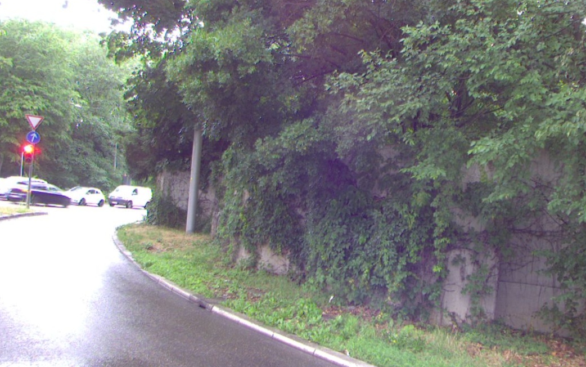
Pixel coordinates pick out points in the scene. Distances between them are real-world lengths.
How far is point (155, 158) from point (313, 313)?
63.4ft

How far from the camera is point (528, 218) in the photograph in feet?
27.4

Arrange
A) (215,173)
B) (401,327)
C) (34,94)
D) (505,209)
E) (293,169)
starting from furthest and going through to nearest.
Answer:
1. (34,94)
2. (215,173)
3. (293,169)
4. (401,327)
5. (505,209)

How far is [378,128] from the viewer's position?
7133mm

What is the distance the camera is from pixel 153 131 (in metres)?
26.0

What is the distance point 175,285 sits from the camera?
11773 millimetres

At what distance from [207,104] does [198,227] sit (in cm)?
1396

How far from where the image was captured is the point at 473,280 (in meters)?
8.93

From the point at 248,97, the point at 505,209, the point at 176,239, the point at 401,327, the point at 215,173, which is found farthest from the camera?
the point at 215,173

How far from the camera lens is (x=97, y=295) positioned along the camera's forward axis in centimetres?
968

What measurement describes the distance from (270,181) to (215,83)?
1.97 metres

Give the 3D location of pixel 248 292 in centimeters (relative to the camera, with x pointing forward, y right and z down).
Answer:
(1107, -88, 209)

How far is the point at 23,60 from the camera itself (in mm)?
58018

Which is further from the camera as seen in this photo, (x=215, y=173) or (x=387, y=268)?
(x=215, y=173)

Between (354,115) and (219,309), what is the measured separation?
4.18 meters

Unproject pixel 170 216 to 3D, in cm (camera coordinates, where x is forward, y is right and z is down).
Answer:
(2548, -544, 145)

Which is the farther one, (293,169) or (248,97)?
(248,97)

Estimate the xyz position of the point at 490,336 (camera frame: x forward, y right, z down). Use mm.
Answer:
(8230, 3070, 2274)

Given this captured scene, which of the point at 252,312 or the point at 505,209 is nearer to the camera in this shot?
the point at 505,209

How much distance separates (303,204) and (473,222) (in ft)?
16.6

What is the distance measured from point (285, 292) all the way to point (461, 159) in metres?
4.52

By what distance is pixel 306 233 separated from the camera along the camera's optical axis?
424 inches

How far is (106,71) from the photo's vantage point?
66597 millimetres
